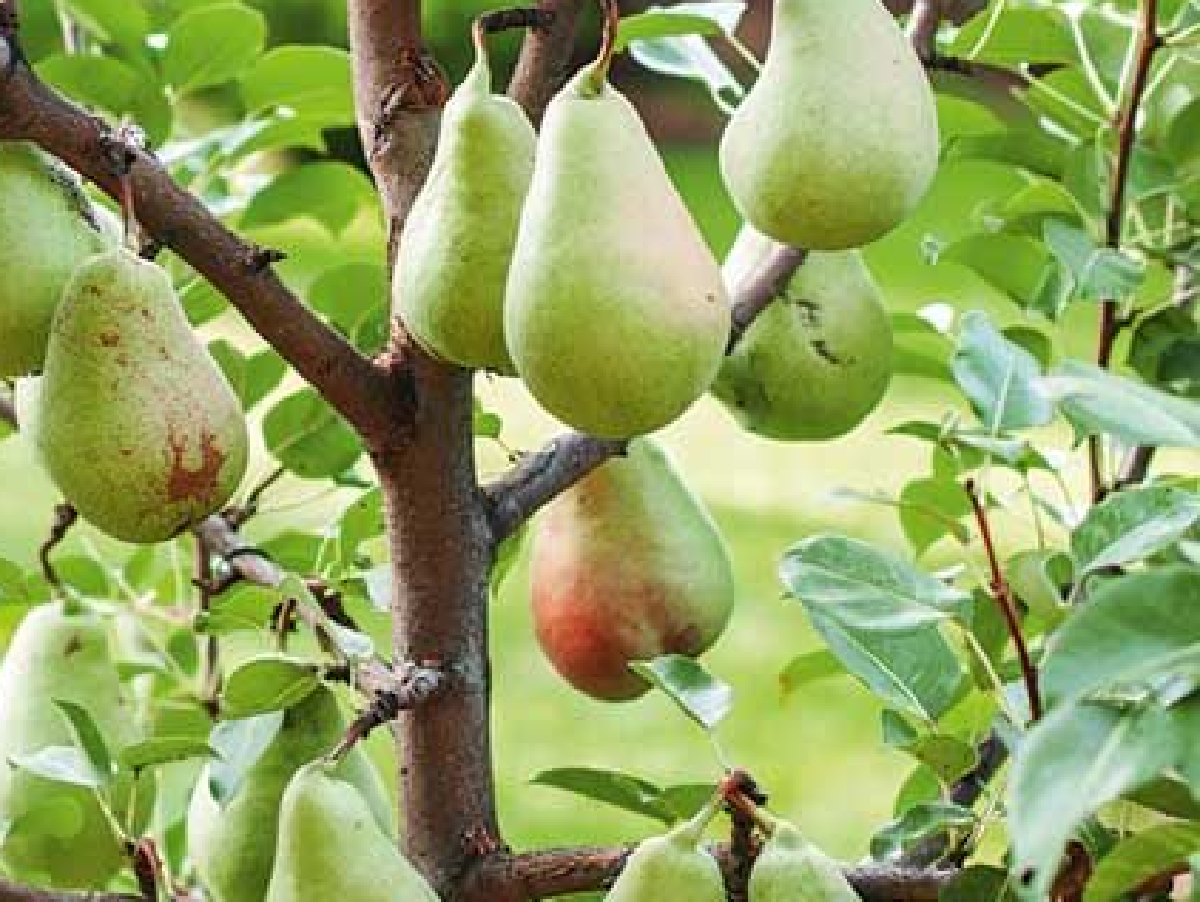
Q: What distance separates the pale yellow-green pear at (609, 274) from the camera, in feet?
A: It's 5 feet away.
Q: I want to know how far point (1161, 132) is from the camera. (in feet)
A: 6 feet or so.
Q: Need depth of point (430, 698) from the camera. (in feet)
A: Its depth is about 5 feet.
Q: Looking at this photo, what's the depth of point (396, 433), in feet?
A: Roughly 5 feet from the viewpoint.
Q: Give me the range from the camera to point (126, 303). (in feet)
A: Roughly 5 feet from the viewpoint.
